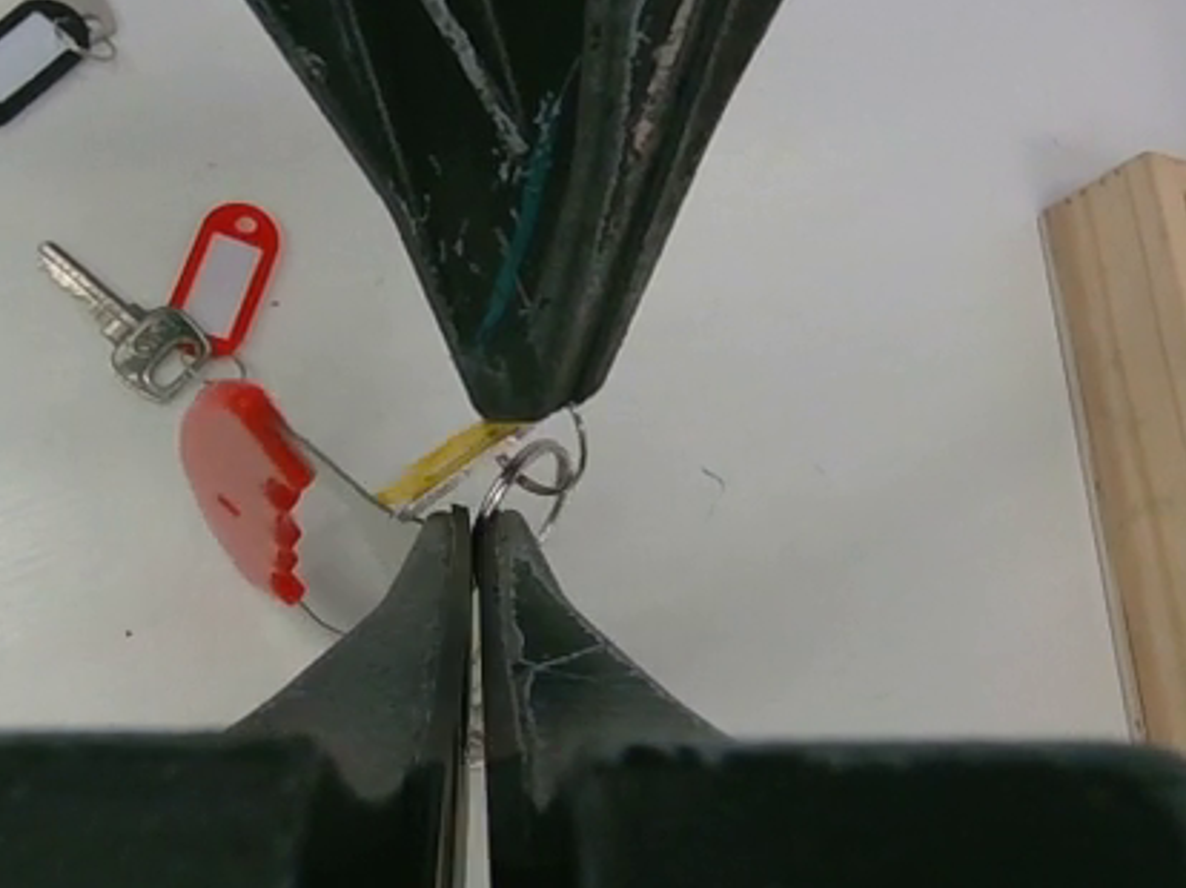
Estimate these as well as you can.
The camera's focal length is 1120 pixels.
**To reach the black-tagged key at pixel (38, 41), which way would the red-tagged key at pixel (236, 250) need to slide across the image, right or left? Return JSON.**
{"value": "left"}

**On screen, relative to the black-tagged key at pixel (38, 41), is the red-tagged key at pixel (236, 250) up or down? Return JSON.**
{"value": "down"}

**Quick one: the red-tagged key at pixel (236, 250) narrower than 40 mm? Return JSON.**
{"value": true}

